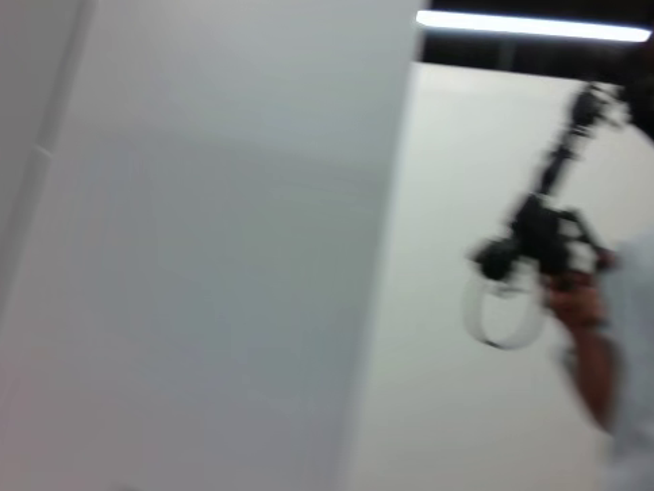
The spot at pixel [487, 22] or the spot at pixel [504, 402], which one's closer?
spot at pixel [504, 402]

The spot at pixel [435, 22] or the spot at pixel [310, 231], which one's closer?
spot at pixel [310, 231]

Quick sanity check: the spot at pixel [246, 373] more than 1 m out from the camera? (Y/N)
N.

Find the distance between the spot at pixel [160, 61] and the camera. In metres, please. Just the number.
0.907

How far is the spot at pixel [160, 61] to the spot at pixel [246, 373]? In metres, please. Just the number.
0.359

